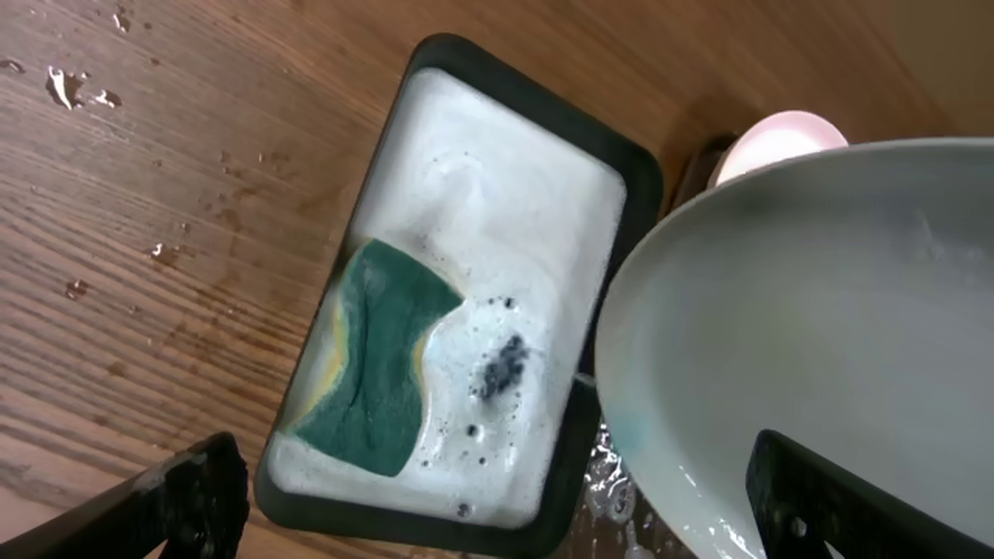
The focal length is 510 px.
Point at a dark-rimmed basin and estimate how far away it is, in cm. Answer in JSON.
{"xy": [451, 70], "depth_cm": 30.8}
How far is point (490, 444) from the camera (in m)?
0.32
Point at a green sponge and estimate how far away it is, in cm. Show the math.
Pixel: (373, 381)
Opposite edges: (343, 460), (415, 260)
Span in pixels = √((415 − 343)² + (460 − 260)²) = 213 px
Actual span ≈ 11.1 cm
Depth = focal length × actual span / span in pixels = 510 × 11.1 / 213 = 26.6 cm
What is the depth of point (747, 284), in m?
0.17
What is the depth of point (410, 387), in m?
0.28
